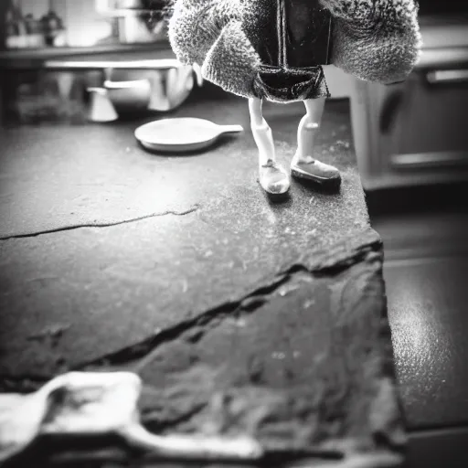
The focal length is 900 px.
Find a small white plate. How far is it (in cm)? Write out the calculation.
Location: (181, 134)
Edge pixels: (135, 137), (242, 130)
Size in pixels = sqrt((242 - 135)**2 + (137 - 130)**2) = 107 px
Physical size ~ 7.0 cm
Depth = focal length * physical size / size in pixels = 900 * 7.0 / 107 = 58.9 cm
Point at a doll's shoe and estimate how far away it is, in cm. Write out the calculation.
Location: (314, 171)
Edge pixels: (291, 164), (340, 178)
Size in pixels = sqrt((340 - 291)**2 + (178 - 164)**2) = 51 px
Physical size ~ 3.0 cm
Depth = focal length * physical size / size in pixels = 900 * 3.0 / 51 = 52.9 cm
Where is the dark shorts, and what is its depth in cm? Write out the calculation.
Location: (290, 84)
Edge pixels: (253, 84), (325, 84)
Size in pixels = 325 - 253 = 72 px
Physical size ~ 3.9 cm
Depth = focal length * physical size / size in pixels = 900 * 3.9 / 72 = 48.8 cm
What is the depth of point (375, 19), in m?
0.464
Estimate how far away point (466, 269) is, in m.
0.601
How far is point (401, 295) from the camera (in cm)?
57.9
